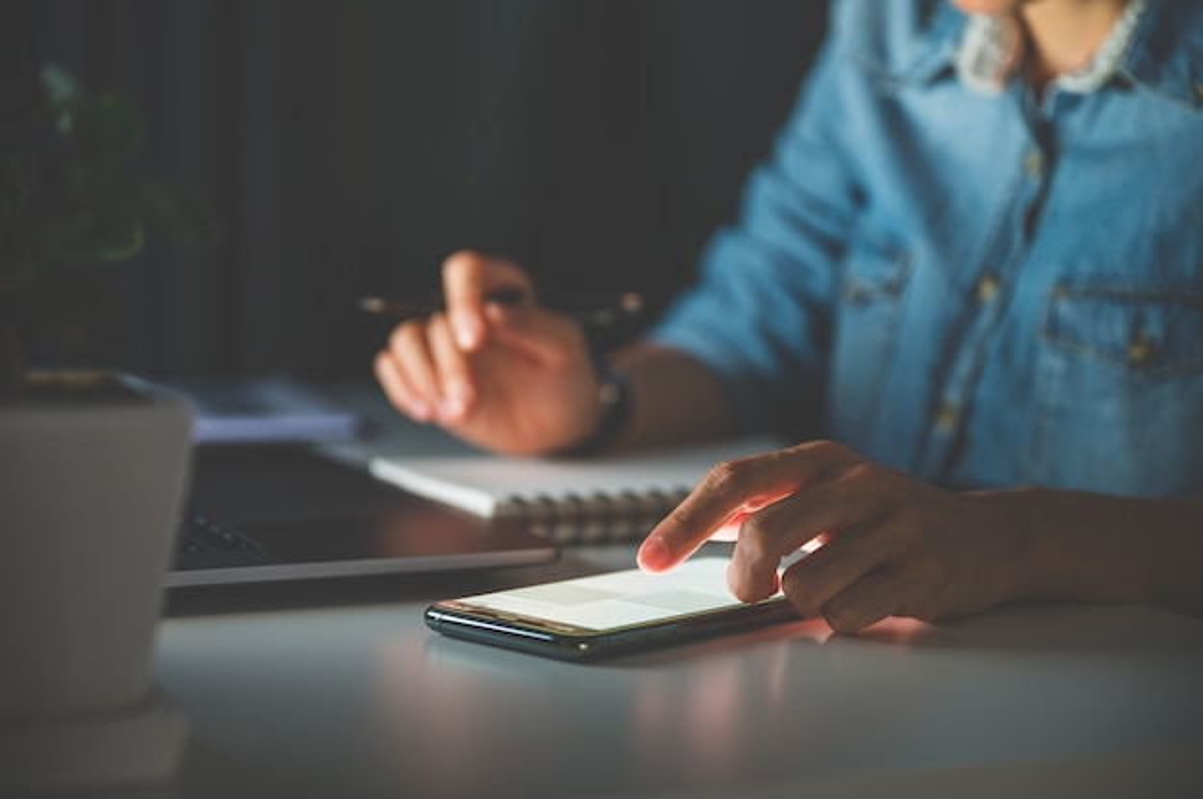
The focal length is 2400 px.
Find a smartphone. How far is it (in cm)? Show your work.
Position in the image: (608, 611)
Endpoints: (427, 623), (785, 600)
Size in pixels = sqrt((785 - 427)^2 + (623 - 600)^2) = 359 px
Actual size ≈ 13.0 cm
Depth = focal length * actual size / size in pixels = 2400 * 13.0 / 359 = 86.9 cm
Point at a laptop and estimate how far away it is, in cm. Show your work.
Position in the image: (323, 525)
Endpoints: (185, 513), (554, 548)
Size in pixels = sqrt((554 - 185)^2 + (548 - 513)^2) = 371 px
Actual size ≈ 15.4 cm
Depth = focal length * actual size / size in pixels = 2400 * 15.4 / 371 = 99.6 cm
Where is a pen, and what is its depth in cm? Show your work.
Position in the image: (514, 294)
Endpoints: (360, 306), (640, 306)
Size in pixels = 640 - 360 = 280 px
Actual size ≈ 14.5 cm
Depth = focal length * actual size / size in pixels = 2400 * 14.5 / 280 = 124.3 cm
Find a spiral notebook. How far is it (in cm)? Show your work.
Position in the image: (569, 486)
Endpoints: (381, 479), (781, 444)
Size in pixels = sqrt((781 - 381)^2 + (479 - 444)^2) = 402 px
Actual size ≈ 18.5 cm
Depth = focal length * actual size / size in pixels = 2400 * 18.5 / 402 = 110.4 cm
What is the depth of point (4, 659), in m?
0.720
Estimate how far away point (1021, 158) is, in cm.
132.2
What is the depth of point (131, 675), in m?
0.737
